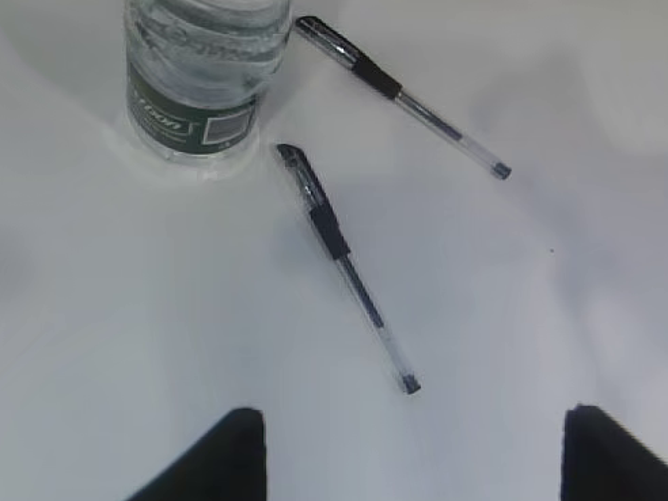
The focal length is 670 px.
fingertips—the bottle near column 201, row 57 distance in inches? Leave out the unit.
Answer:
7.0
